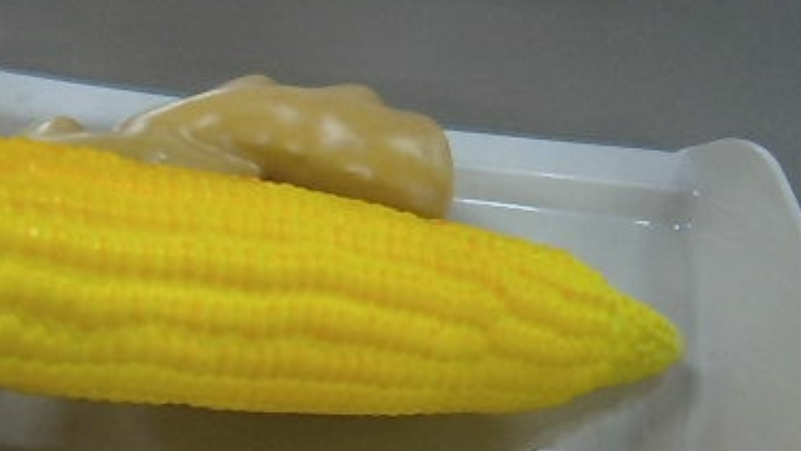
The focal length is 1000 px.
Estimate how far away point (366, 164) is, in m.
0.229
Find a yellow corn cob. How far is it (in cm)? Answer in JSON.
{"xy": [63, 269], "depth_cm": 18.0}
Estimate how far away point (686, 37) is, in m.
0.332
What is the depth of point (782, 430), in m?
0.230
